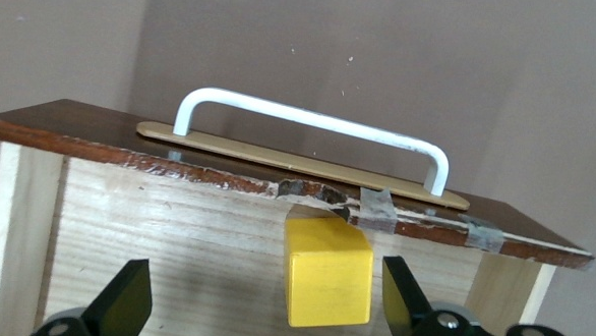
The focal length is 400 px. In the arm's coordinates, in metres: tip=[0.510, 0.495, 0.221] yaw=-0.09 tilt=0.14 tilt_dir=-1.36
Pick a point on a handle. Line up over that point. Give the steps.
Handle: pixel (438, 165)
Spot straight below the gripper: (270, 128)
Gap right in the picture ≈ 0.102 m
Gap up in the picture ≈ 0.013 m (measured in the arm's xy plane; from this camera angle, the point appears below the landing spot)
Picture right, in the arm's axes = (cos(yaw), sin(yaw)) = (cos(-0.09), sin(-0.09)) = (0.996, -0.090)
Picture up, in the arm's axes = (-sin(yaw), cos(yaw)) = (0.090, 0.996)
Move = gap right × picture right + gap up × picture up = 0.102 × (0.996, -0.090) + 0.013 × (0.090, 0.996) = (0.103, 0.004) m
Goal = tip + move = (0.510, 0.495) + (0.103, 0.004) = (0.613, 0.499) m
Length of the move = √(0.103² + 0.004²) = 0.103 m
Already lined up (within 0.02 m)? 0.103 ≥ 0.02, so no
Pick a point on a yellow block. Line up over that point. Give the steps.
Yellow block: pixel (328, 253)
Spot straight below the gripper: (270, 128)
Gap right in the picture ≈ 0.032 m
Gap up in the picture ≈ -0.027 m
Picture right, in the arm's axes = (cos(yaw), sin(yaw)) = (cos(-0.09), sin(-0.09)) = (0.996, -0.090)
Picture up, in the arm's axes = (-sin(yaw), cos(yaw)) = (0.090, 0.996)
Move = gap right × picture right + gap up × picture up = 0.032 × (0.996, -0.090) + (-0.027) × (0.090, 0.996) = (0.029, -0.030) m
Goal = tip + move = (0.510, 0.495) + (0.029, -0.030) = (0.539, 0.465) m
Length of the move = √(0.029² + (-0.030)²) = 0.042 m
Already lined up (within 0.02 m)? 0.042 ≥ 0.02, so no
